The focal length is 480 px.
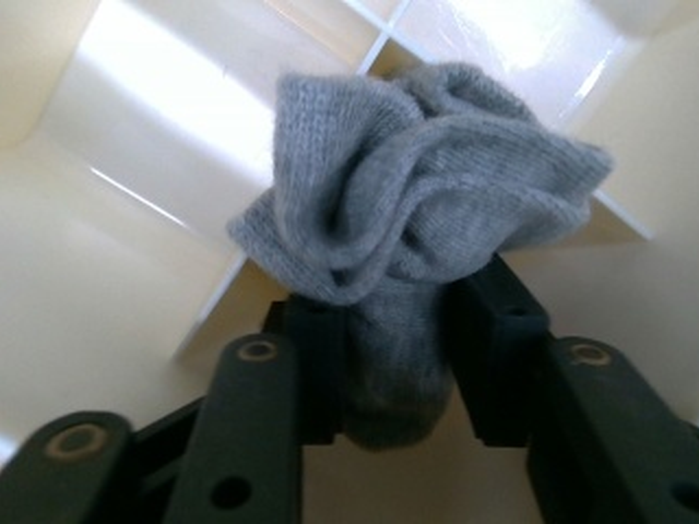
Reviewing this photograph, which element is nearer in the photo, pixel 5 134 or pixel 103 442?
pixel 103 442

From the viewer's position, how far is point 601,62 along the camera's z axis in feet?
0.400

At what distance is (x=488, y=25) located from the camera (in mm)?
117

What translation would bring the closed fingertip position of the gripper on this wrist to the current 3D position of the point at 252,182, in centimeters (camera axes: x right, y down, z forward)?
(-3.6, -2.7, 1.2)

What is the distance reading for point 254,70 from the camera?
11.7 centimetres

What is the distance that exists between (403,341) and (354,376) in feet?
0.037

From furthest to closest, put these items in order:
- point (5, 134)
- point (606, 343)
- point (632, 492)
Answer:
1. point (5, 134)
2. point (606, 343)
3. point (632, 492)

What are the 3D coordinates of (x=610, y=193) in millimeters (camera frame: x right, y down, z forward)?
(55, -15, 99)

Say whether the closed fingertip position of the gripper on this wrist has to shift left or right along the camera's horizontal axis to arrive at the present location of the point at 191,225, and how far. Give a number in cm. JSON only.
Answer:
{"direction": "left", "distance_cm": 5.2}

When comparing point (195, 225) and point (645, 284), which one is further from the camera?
point (195, 225)

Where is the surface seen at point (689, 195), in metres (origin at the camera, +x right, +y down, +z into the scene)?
(0.059, -0.012, 0.081)

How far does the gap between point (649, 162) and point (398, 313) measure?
59 mm

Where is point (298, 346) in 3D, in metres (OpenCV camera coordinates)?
(-0.008, 0.013, 0.074)

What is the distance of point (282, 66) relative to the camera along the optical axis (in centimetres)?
11.7

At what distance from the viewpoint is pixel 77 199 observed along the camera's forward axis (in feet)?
0.387

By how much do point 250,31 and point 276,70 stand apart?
0.42 inches

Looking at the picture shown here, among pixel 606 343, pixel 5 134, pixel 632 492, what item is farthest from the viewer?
pixel 5 134

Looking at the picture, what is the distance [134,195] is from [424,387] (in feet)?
0.287

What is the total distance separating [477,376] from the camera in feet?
0.253

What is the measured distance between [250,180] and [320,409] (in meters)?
0.069

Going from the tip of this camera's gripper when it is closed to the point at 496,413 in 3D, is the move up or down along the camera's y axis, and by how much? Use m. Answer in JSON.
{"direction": "down", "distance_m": 0.018}

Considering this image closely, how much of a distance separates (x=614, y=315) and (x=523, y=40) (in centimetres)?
7.6

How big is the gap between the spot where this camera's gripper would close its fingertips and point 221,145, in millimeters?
57

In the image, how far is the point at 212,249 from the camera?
12.9cm

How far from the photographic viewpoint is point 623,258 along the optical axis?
87mm

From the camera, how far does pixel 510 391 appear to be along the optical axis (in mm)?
74
